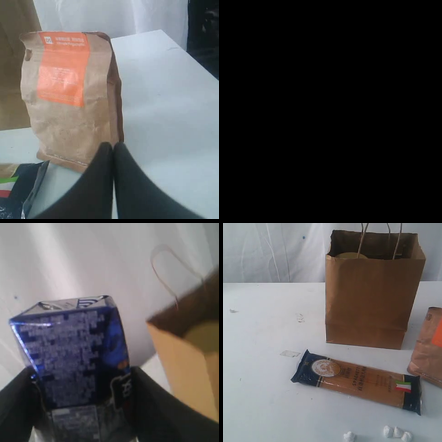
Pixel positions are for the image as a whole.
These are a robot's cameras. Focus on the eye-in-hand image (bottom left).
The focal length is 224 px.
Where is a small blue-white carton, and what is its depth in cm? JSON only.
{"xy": [70, 342], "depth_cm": 8.5}
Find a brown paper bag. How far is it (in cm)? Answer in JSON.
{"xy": [188, 355], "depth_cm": 33.4}
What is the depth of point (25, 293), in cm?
60.9
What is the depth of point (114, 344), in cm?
8.8
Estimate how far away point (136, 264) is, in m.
0.63
